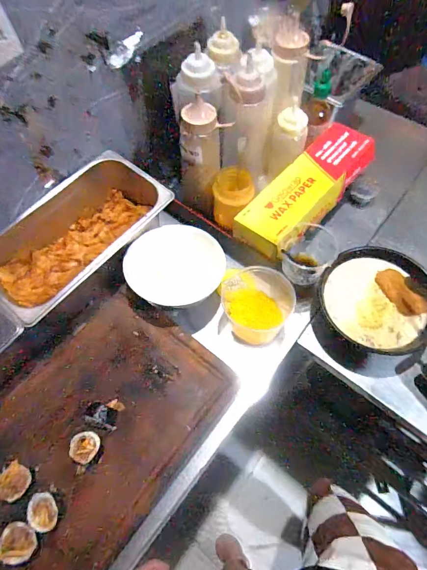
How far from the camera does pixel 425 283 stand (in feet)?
1.863

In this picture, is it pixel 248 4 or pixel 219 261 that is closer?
pixel 219 261

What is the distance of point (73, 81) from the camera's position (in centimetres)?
52.8

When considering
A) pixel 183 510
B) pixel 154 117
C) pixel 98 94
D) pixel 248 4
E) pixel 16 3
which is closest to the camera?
pixel 16 3

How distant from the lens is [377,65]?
0.734m

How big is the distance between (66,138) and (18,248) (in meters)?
0.210

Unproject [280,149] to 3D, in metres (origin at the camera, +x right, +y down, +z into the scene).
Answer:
(0.135, -0.275, 0.683)

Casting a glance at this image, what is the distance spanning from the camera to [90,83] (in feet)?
1.793

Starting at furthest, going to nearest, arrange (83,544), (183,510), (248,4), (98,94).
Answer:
1. (183,510)
2. (248,4)
3. (98,94)
4. (83,544)

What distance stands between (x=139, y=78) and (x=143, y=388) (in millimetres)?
522

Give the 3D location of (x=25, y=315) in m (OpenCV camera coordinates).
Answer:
(-0.278, 0.045, 0.499)

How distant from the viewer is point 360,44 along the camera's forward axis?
729mm

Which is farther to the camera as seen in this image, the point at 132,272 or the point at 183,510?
the point at 183,510

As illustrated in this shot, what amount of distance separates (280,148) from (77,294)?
48.4 centimetres

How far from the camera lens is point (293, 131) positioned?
2.058 ft

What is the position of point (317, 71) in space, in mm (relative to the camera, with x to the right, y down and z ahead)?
(243, -498, 790)

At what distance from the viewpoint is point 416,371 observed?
56.9cm

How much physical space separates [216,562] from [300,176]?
112.4 cm

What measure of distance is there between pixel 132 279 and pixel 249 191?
0.879 ft

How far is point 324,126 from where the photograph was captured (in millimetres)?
719

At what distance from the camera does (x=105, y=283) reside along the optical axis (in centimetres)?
61.6

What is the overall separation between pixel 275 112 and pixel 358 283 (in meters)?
0.355

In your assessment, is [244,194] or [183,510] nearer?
[244,194]
